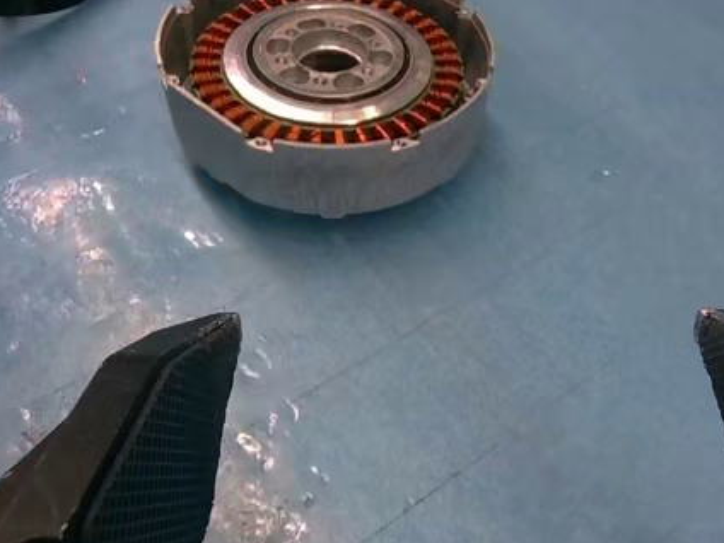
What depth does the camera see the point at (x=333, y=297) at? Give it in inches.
7.2 in
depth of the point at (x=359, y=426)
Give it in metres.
0.162 m
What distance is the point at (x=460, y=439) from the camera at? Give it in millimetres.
161 mm
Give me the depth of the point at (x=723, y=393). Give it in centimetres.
9.5 cm
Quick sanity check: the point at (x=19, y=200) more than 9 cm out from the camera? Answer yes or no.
Yes
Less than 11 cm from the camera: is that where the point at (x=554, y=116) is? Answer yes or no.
No
